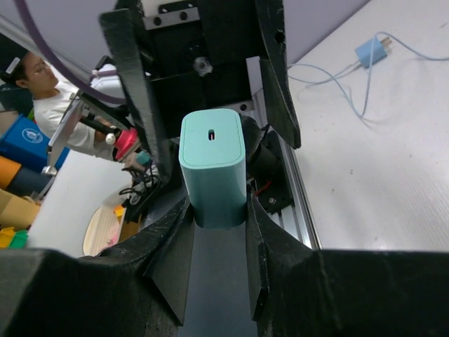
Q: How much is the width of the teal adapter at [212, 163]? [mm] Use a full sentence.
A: The estimated width of the teal adapter at [212, 163] is 26 mm.
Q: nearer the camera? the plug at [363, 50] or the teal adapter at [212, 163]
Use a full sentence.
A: Comparing the plug at [363, 50] and the teal adapter at [212, 163], the smaller distance from the camera belongs to the teal adapter.
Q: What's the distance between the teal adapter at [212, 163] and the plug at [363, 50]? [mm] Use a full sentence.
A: The teal adapter at [212, 163] and the plug at [363, 50] are 529 mm apart.
